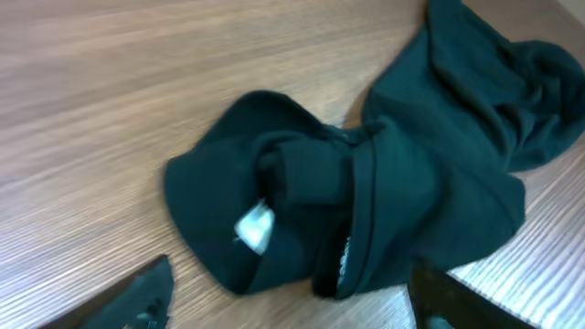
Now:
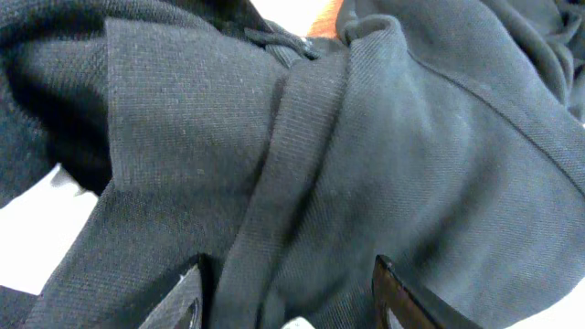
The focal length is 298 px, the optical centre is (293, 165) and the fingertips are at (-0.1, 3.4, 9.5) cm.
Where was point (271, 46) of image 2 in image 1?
[329, 138]
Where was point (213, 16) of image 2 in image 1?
[304, 125]
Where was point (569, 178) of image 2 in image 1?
[489, 194]
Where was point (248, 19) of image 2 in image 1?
[320, 125]
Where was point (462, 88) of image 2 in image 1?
[430, 150]
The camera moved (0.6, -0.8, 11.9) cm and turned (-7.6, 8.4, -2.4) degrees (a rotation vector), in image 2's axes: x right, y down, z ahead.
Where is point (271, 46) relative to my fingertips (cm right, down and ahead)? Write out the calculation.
Same point in image 1: (329, 138)
Lens distortion: small
With the camera's turn undone = (329, 138) rotated by (7.6, -8.4, 2.4) degrees = (287, 98)
Disparity in y = 98 - 46 = 52 px
Pixels from centre = 98 - 165 = -67 px
Depth = (focal length * move down - pixels from centre * move ahead) / disparity = (298 * (-0.8) - (-67) * 11.9) / 52 = (-238.4 - (-797.3)) / 52 = 558.9 / 52 = 10.7 cm
Right of the camera = (x - centre x) * depth / focal length = (271 - 293) * 10.7 / 298 = -0.8 cm
Down from the camera = (y - centre y) * depth / focal length = (46 - 165) * 10.7 / 298 = -4.3 cm
Offset = (right, down, depth) - fingertips = (-0.8, -4.3, 10.7) - (-0.1, 3.4, 9.5) = (-0.7, -7.7, 1.2) cm
Between the fingers? no
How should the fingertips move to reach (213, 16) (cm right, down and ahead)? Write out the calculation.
Same point in image 1: (304, 125)
Lens distortion: small
With the camera's turn undone = (304, 125) rotated by (7.6, -8.4, 2.4) degrees = (262, 83)
Disparity in y = 83 - 16 = 67 px
Pixels from centre = 83 - 165 = -82 px
Depth = (focal length * move down - pixels from centre * move ahead) / disparity = (298 * (-0.8) - (-82) * 11.9) / 67 = (-238.4 - (-975.8)) / 67 = 737.4 / 67 = 11.0 cm
Right of the camera = (x - centre x) * depth / focal length = (213 - 293) * 11.0 / 298 = -3.0 cm
Down from the camera = (y - centre y) * depth / focal length = (16 - 165) * 11.0 / 298 = -5.5 cm
Offset = (right, down, depth) - fingertips = (-3.0, -5.5, 11.0) - (-0.1, 3.4, 9.5) = (-2.9, -8.9, 1.5) cm
Between the fingers? no
